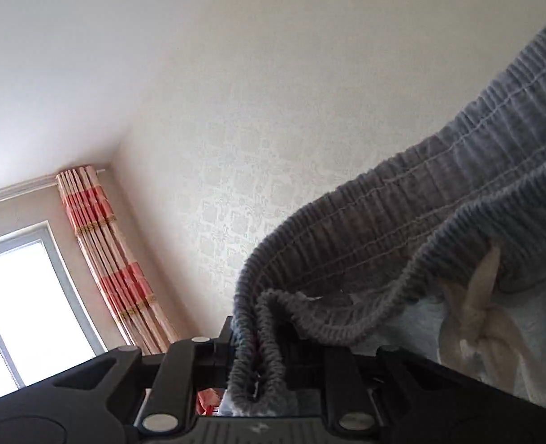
> Would you say point x=185, y=304 sits under 1 metre away from the camera?
Options: Yes | No
No
> Which has more distance from the camera: point x=57, y=276 or point x=5, y=343?
Options: point x=57, y=276 | point x=5, y=343
point x=57, y=276
> Depth of point x=151, y=337 from the viewer?
Options: 2.09 metres | 1.29 metres
2.09 metres
> which is deeper point x=109, y=142 or point x=376, y=58
Options: point x=376, y=58 | point x=109, y=142
point x=109, y=142
